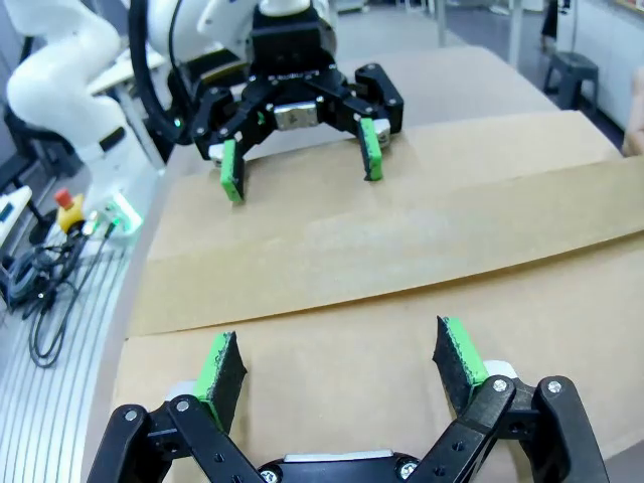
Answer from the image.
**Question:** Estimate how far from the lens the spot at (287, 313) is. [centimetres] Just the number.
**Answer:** 19.6

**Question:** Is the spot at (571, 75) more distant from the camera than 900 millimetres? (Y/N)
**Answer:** Y

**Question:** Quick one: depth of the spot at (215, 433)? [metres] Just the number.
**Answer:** 0.080

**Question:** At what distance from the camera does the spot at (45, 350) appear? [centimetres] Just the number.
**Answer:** 44.1

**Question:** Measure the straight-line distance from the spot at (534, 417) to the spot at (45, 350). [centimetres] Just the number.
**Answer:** 63.3

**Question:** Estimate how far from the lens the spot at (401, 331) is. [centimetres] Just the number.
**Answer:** 15.3

